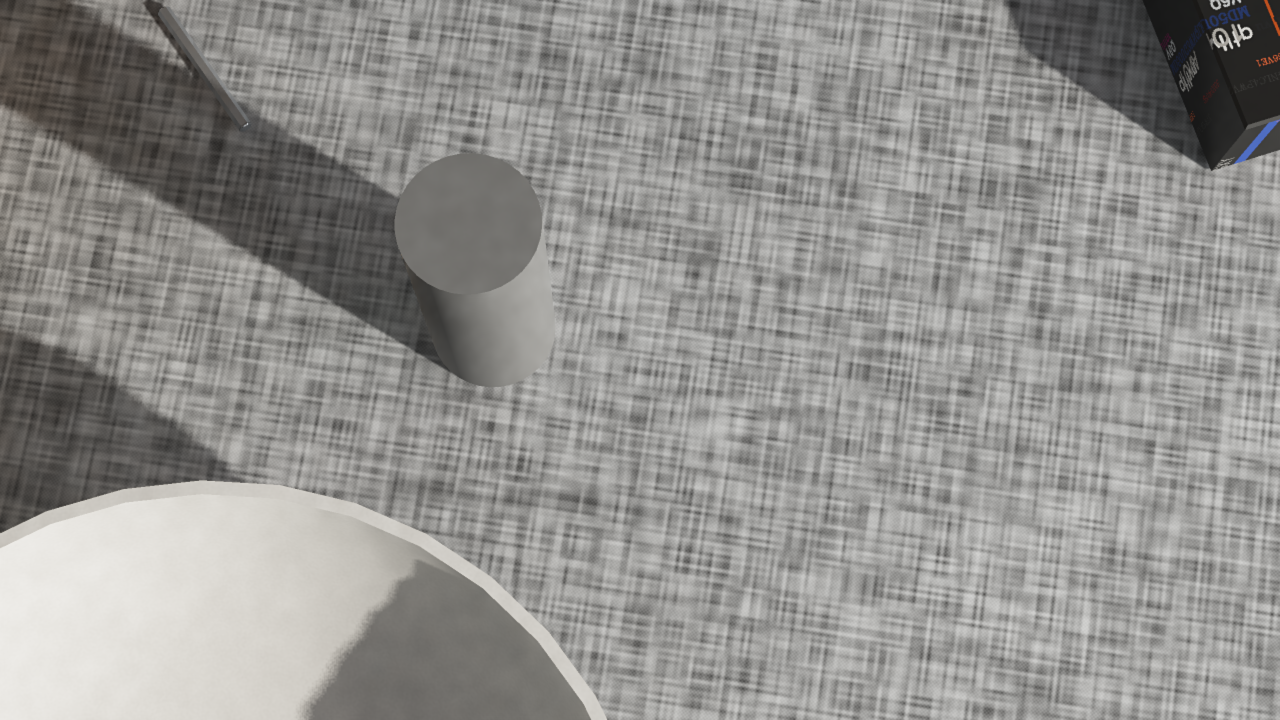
So how far away from us is the cylinder located at [478, 267] in this picture? Answer in centimeters. Answer in JSON.
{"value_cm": 44.4}
Is point [883, 240] less than 90 cm away from where the picture was taken? Answer in JSON.
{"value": true}
Say the depth of point [722, 709]. Answer in centimeters. Answer in JSON.
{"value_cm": 50.8}
What is the true 3D distance from the cylinder located at [478, 267] to point [6, 34]? Answer in centimeters. Answer in JSON.
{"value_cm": 17.6}
